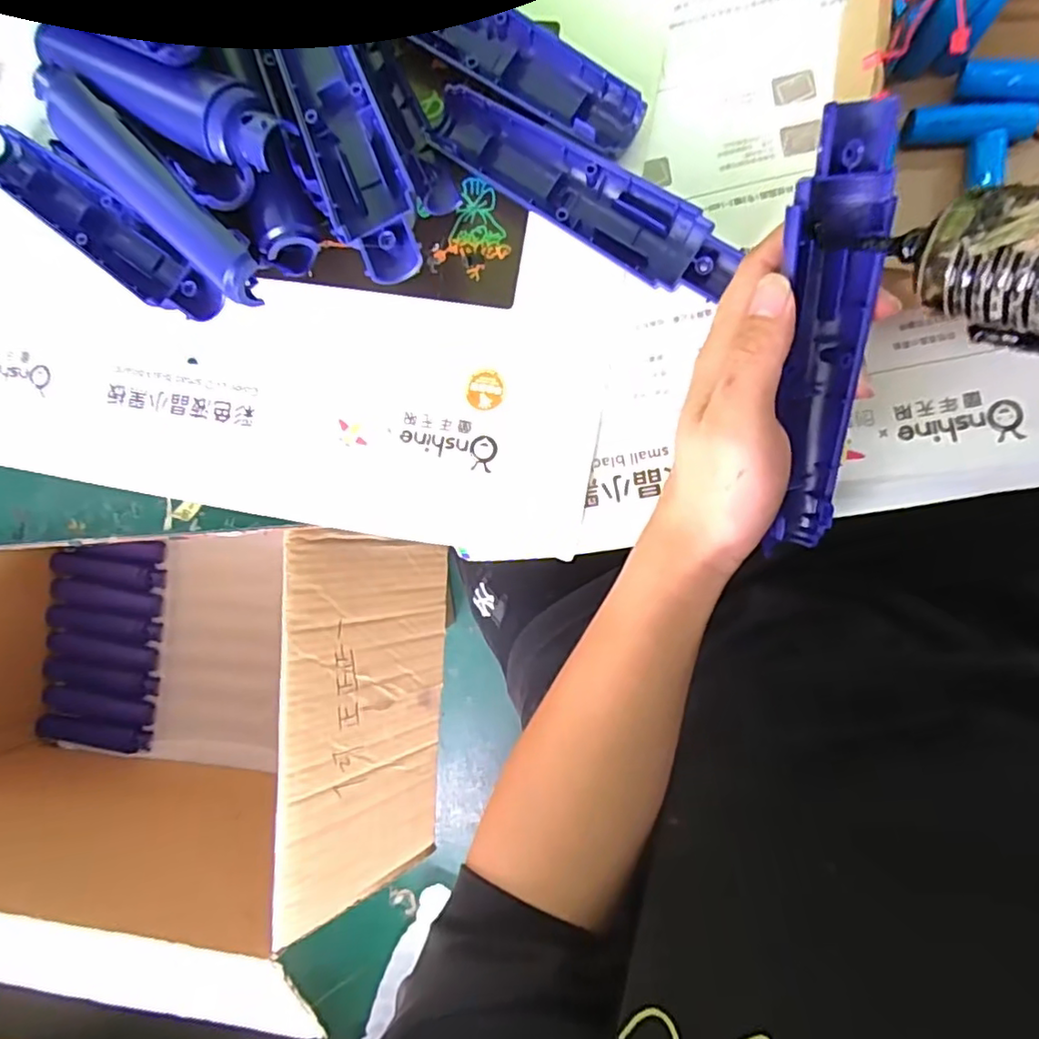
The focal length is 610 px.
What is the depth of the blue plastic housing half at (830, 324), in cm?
24.1
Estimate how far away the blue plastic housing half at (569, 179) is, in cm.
30.2
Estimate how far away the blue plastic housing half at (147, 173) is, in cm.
30.6
